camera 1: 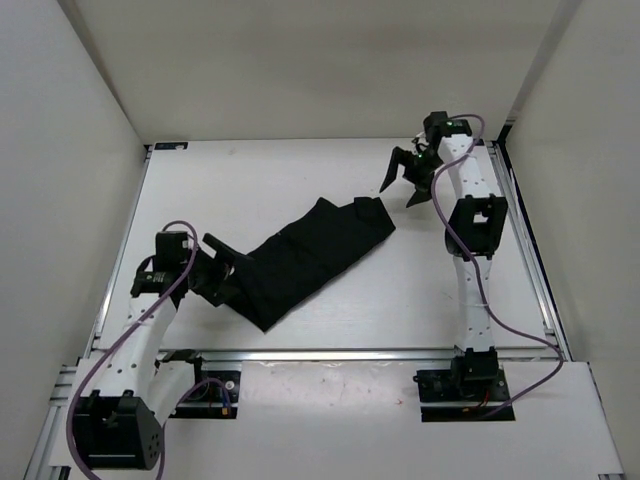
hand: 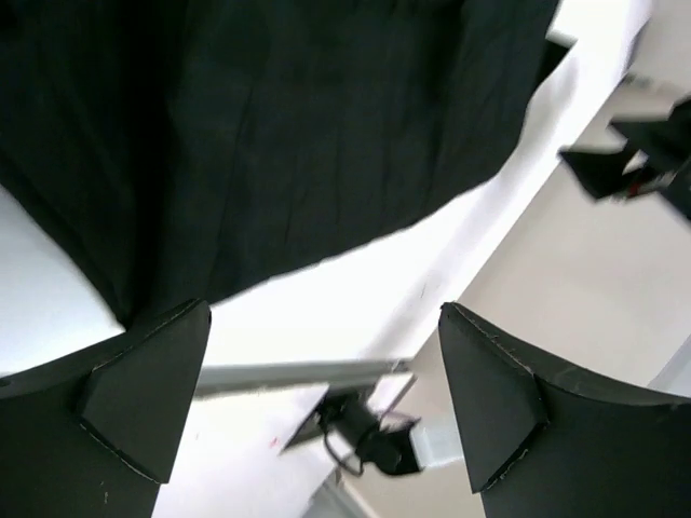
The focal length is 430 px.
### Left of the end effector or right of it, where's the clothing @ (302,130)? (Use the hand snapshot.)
Left.

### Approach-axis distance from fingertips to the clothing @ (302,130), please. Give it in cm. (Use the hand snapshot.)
~12.3 cm.

